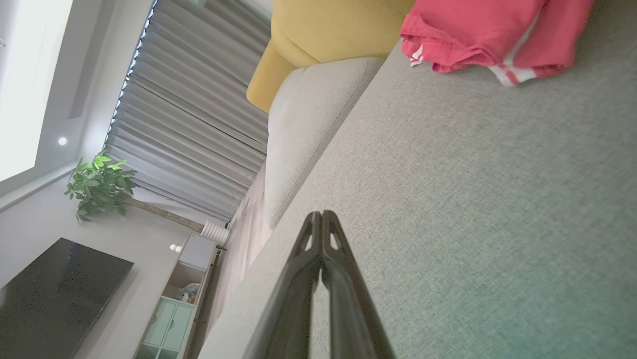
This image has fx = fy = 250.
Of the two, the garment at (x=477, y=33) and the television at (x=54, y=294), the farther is the television.
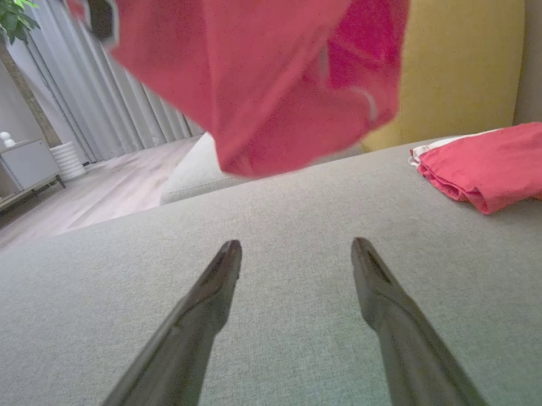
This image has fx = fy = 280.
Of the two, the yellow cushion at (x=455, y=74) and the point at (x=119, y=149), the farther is the point at (x=119, y=149).
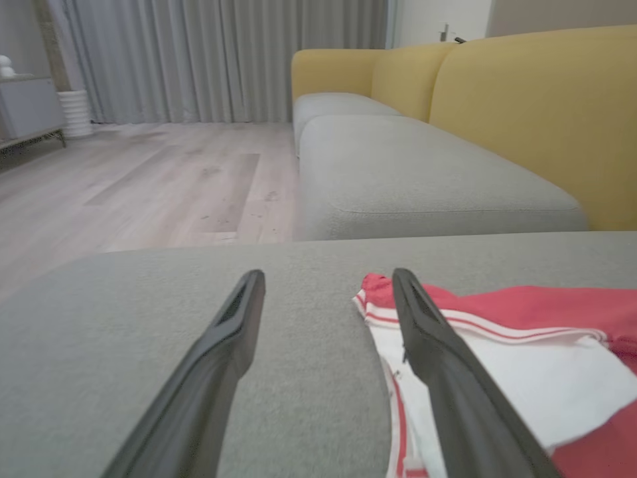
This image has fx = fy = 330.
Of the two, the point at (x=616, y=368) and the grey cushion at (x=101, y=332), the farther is the grey cushion at (x=101, y=332).
